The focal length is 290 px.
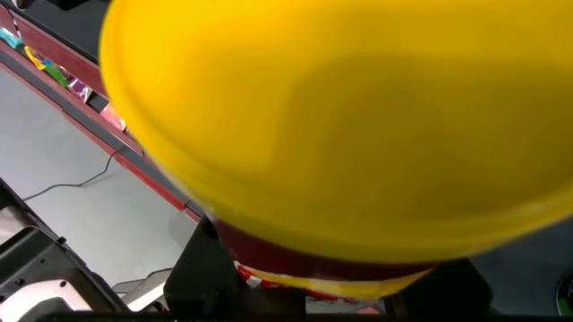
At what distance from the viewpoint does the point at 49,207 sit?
52.86 inches

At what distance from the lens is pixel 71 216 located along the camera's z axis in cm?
131.8

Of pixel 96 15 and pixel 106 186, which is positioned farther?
pixel 106 186

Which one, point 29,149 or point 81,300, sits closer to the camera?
point 81,300

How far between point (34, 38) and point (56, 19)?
5.3cm

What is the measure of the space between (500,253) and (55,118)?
73.13 inches

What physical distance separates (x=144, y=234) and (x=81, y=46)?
40.37 inches

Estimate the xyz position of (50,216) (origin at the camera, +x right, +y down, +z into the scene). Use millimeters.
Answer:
(-1066, 237, 1326)

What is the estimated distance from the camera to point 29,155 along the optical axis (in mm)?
1425

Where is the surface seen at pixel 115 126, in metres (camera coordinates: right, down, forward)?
(-0.508, -0.111, 0.870)

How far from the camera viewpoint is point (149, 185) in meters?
1.26

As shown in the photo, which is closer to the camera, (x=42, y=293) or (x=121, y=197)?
(x=42, y=293)

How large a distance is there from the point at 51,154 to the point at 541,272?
5.891 feet

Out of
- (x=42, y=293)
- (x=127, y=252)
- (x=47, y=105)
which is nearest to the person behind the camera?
(x=42, y=293)

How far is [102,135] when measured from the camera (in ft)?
4.47

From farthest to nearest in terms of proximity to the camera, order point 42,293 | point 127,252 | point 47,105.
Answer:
point 47,105 > point 127,252 > point 42,293

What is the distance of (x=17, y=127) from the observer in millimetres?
1484

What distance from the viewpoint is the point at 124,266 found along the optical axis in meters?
1.22

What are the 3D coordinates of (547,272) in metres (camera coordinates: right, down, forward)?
(0.216, 0.090, 0.242)

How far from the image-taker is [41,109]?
1.51 m

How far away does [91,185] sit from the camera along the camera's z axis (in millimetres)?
1362

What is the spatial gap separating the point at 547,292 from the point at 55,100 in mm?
1892

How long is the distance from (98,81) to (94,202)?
1159 millimetres
